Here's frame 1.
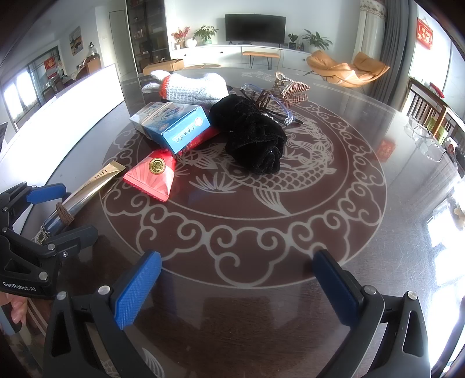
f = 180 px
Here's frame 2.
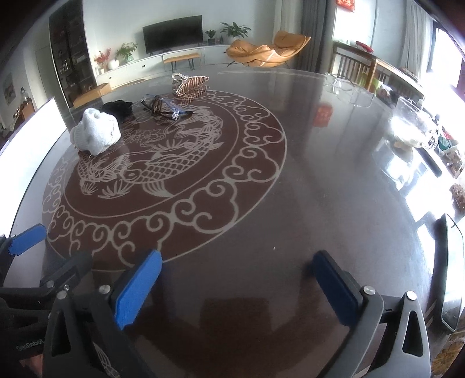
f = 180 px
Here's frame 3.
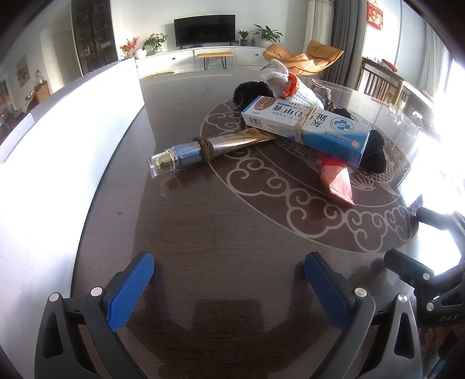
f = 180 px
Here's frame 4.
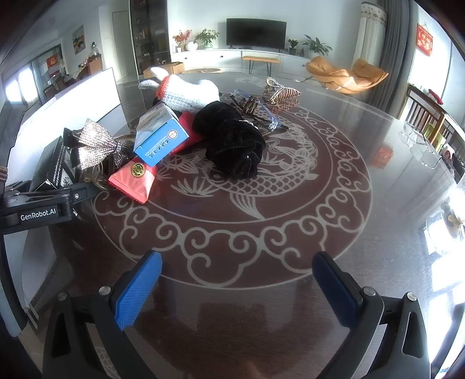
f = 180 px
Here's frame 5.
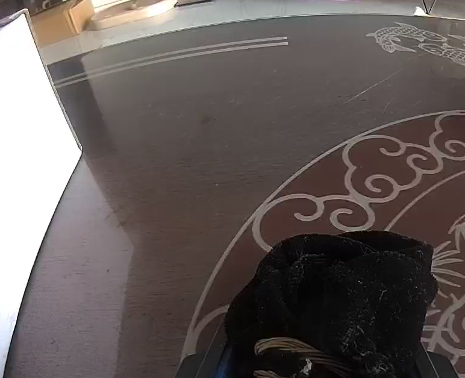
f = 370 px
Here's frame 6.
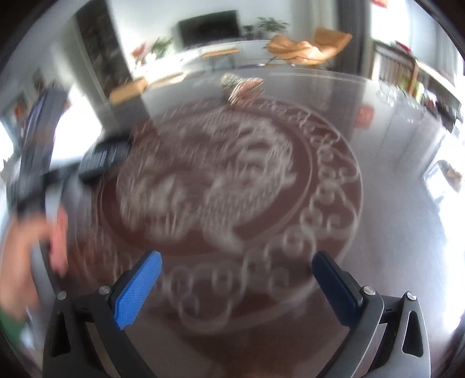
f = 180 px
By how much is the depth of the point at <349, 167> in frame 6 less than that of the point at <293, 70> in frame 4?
180.1 cm

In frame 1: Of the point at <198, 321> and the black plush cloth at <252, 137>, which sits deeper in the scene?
the black plush cloth at <252, 137>

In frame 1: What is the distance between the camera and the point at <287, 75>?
about 37.0 cm

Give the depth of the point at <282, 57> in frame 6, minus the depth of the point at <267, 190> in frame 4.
117.8 cm

